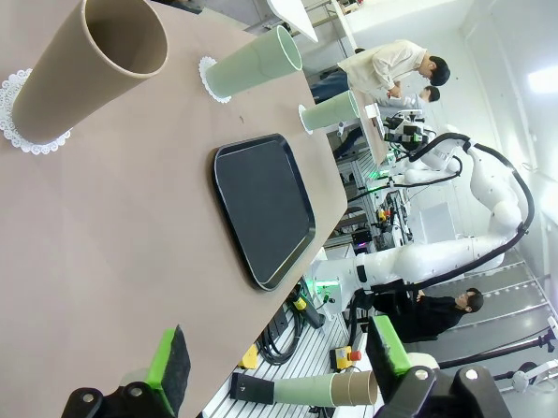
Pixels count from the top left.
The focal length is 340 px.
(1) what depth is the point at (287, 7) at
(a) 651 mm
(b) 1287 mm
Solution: (b) 1287 mm
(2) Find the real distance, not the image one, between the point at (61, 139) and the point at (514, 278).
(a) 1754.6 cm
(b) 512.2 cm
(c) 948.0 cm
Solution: (b) 512.2 cm
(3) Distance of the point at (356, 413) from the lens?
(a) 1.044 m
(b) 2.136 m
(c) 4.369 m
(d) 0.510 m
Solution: (a) 1.044 m
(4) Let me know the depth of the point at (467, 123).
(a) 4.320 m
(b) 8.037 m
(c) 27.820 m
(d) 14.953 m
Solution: (a) 4.320 m
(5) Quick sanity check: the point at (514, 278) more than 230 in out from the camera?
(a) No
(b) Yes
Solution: (a) No
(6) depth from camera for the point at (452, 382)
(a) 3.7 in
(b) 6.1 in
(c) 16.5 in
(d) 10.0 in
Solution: (a) 3.7 in
